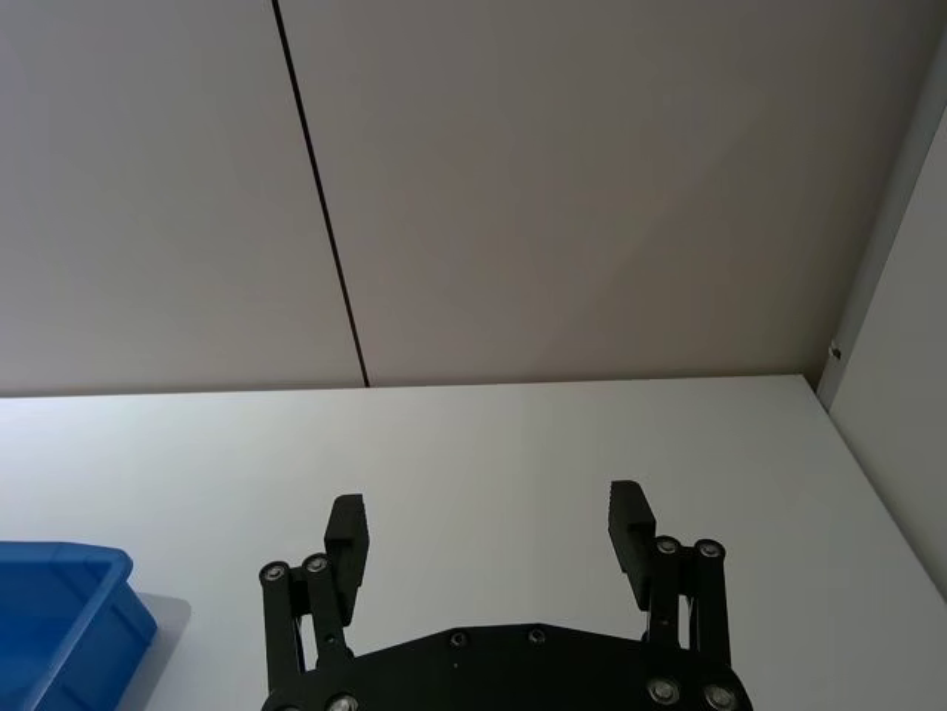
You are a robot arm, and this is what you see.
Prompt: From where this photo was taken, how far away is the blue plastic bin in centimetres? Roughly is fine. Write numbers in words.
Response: thirty-two centimetres

